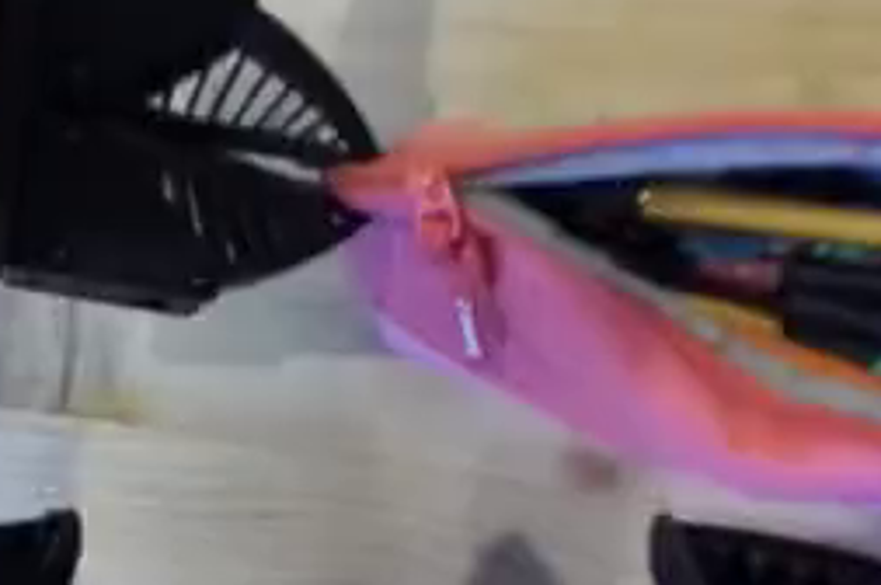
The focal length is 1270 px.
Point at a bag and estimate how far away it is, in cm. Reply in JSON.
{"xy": [520, 294], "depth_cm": 34.0}
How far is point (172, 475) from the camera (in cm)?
44.6
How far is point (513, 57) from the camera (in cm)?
42.7
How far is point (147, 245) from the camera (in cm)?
31.3
